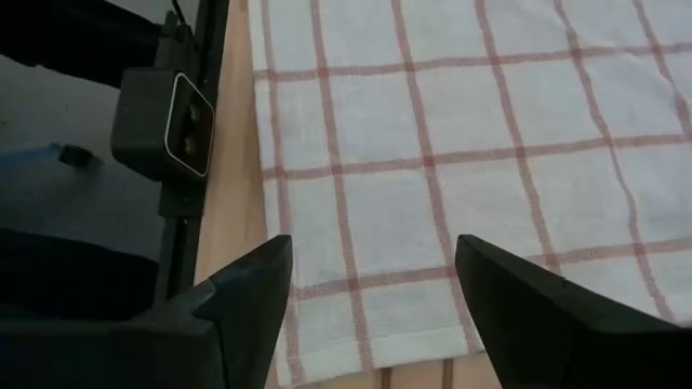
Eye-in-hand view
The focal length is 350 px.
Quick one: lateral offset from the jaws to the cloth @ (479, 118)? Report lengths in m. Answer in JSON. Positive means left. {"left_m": -0.071}
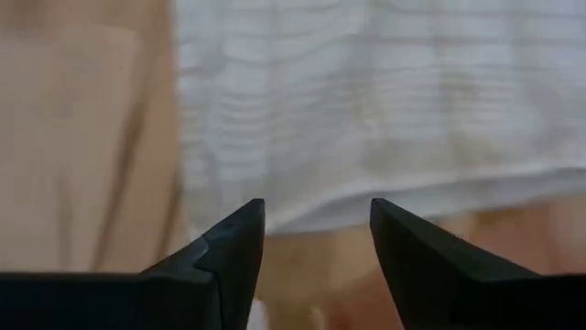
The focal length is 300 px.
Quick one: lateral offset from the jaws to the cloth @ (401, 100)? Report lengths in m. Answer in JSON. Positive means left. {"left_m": -0.060}
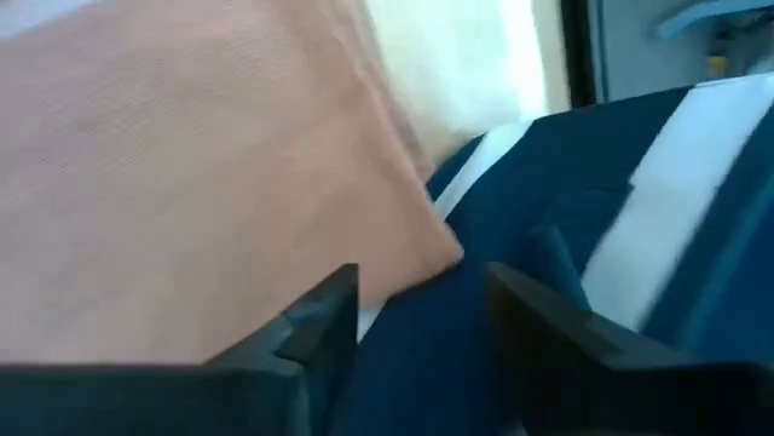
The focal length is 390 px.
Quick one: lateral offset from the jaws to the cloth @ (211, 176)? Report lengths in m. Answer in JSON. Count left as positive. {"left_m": 0.080}
